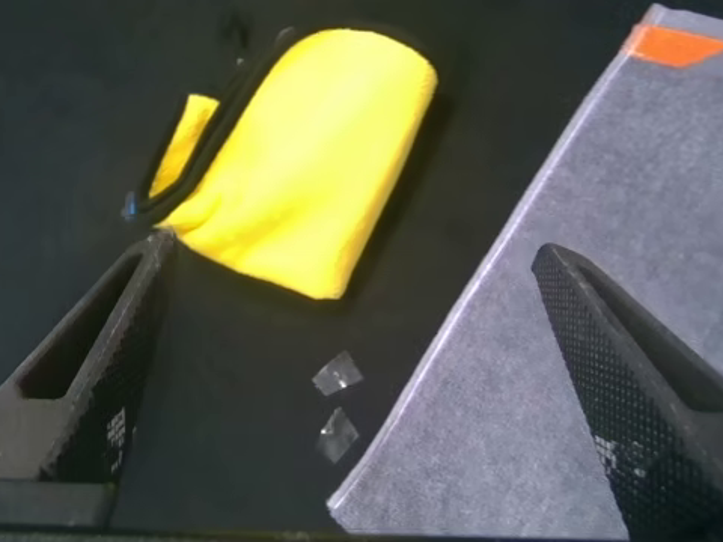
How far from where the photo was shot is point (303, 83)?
0.941 ft

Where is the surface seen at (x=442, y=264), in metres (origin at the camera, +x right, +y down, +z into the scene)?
(0.048, -0.004, 0.303)

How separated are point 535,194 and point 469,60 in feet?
0.332

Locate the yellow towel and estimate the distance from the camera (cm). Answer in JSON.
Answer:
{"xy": [305, 166], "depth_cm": 27.7}

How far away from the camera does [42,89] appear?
0.397 meters

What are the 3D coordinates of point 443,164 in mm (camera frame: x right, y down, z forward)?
(51, -67, 315)

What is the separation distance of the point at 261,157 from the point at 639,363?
0.235 m

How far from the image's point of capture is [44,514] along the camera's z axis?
5.6cm

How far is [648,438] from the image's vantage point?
8.7 cm

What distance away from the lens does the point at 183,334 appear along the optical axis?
1.080 feet

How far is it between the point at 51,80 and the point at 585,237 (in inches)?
16.99

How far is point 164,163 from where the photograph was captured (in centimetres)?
29.8

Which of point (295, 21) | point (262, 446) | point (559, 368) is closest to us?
point (559, 368)

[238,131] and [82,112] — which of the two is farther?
[82,112]

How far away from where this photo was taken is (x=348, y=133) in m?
0.279

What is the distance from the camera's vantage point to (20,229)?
14.80 inches

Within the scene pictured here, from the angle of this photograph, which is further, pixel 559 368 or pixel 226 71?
pixel 226 71

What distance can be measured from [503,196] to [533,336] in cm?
8.5
